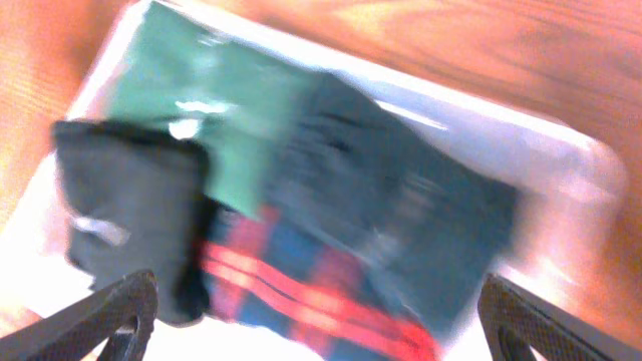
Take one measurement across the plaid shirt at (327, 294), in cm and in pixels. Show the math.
True span ≈ 18.0 cm
Edge pixels: (206, 247), (427, 333)
Apparent span = √((427 - 206)² + (333 - 247)²) = 237 px
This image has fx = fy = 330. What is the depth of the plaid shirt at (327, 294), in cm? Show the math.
Depth = focal length · true span / apparent span = 330 · 18.0 / 237 = 25.1 cm
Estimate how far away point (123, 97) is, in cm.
25.6
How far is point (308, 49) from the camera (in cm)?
24.8
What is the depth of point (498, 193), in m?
0.25
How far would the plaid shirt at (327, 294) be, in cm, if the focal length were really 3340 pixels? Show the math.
Depth = focal length · true span / apparent span = 3340 · 18.0 / 237 = 253.7 cm
